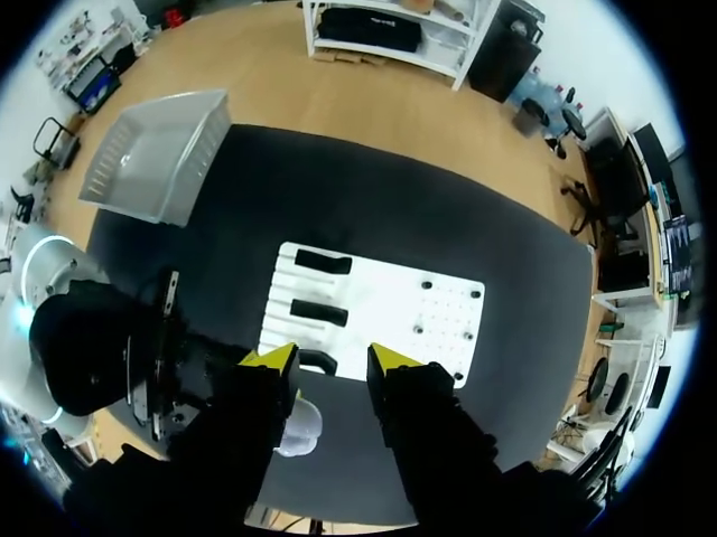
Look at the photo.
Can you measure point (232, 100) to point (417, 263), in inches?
67.2 inches
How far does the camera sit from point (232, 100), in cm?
124.7 centimetres
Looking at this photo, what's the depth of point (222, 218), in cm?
31.8 centimetres
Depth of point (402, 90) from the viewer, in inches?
50.6 inches
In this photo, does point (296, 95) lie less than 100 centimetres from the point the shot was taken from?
no
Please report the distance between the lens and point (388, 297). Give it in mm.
300 millimetres
